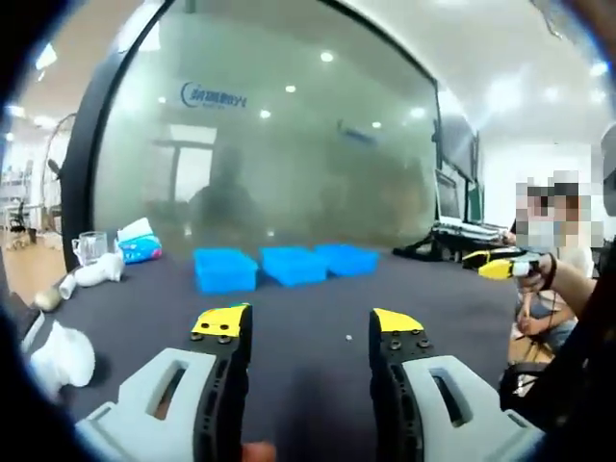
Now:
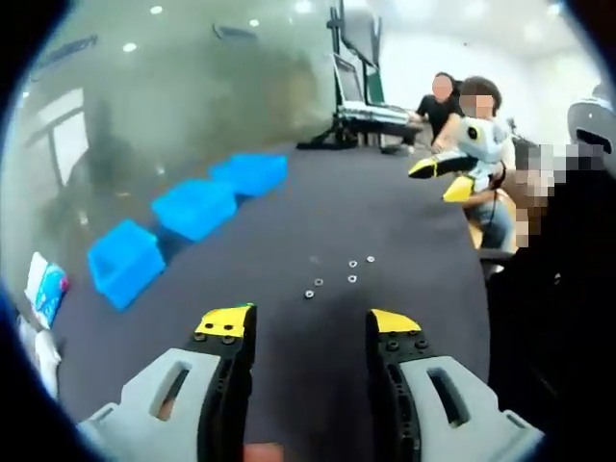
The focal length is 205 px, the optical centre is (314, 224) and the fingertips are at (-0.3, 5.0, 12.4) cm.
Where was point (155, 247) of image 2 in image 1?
[253, 273]
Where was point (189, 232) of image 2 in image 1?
[282, 278]
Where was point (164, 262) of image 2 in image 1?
[255, 286]
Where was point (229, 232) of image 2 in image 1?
[313, 290]
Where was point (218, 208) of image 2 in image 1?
[311, 271]
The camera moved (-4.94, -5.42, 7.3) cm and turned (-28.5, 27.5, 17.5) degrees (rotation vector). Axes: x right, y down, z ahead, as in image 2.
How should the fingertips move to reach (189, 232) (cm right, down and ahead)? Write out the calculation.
Match in image 1: (282, 278)
Lens distortion: noticeable, but triangulation still works here
With the camera's turn undone = (282, 278) rotated by (28.5, -27.5, -17.5) degrees = (171, 200)
Parallax in y = 200 - 232 = -32 px
Pixels from centre = 200 - 224 = -24 px
Depth = (focal length · move down - pixels from centre · move ahead) / parallax = (205 · (-5.42) - (-24) · 7.3) / (-32) = (-1111.1 - (-175.2)) / (-32) = -935.9 / (-32) = 29.2 cm
Right of the camera ≈ -20.6 cm
Down from the camera ≈ 1.3 cm
From the fingertips = (right, down, depth) - fingertips = (-20.6, 1.3, 29.2) - (-0.3, 5.0, 12.4) = (-20.3, -3.7, 16.8) cm
Would the fingertips close on that exact spot? no
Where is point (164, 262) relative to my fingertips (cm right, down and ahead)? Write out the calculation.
Match in image 1: (255, 286)
Lens distortion: noticeable, but triangulation still works here
With the camera's turn undone = (255, 286) rotated by (28.5, -27.5, -17.5) degrees = (140, 220)
Parallax in y = 220 - 262 = -42 px
Pixels from centre = 220 - 224 = -4 px
Depth = (focal length · move down - pixels from centre · move ahead) / parallax = (205 · (-5.42) - (-4) · 7.3) / (-42) = (-1111.1 - (-29.2)) / (-42) = -1081.9 / (-42) = 25.8 cm
Right of the camera ≈ -23.9 cm
Down from the camera ≈ 6.0 cm
From the fingertips = (right, down, depth) - fingertips = (-23.9, 6.0, 25.8) - (-0.3, 5.0, 12.4) = (-23.6, 1.0, 13.4) cm
Would the fingertips close on that exact spot? no
